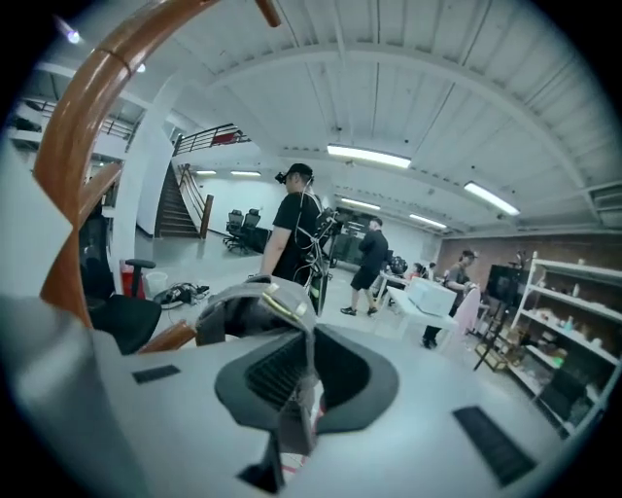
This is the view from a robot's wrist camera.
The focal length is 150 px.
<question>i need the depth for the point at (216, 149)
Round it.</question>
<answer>The camera is 3.2 meters from the point at (216, 149).</answer>
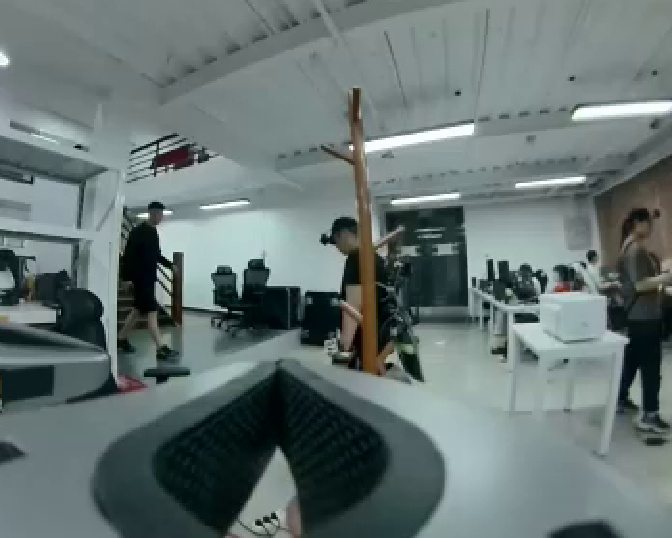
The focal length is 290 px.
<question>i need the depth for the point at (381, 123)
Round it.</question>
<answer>The camera is 2.5 meters from the point at (381, 123).</answer>
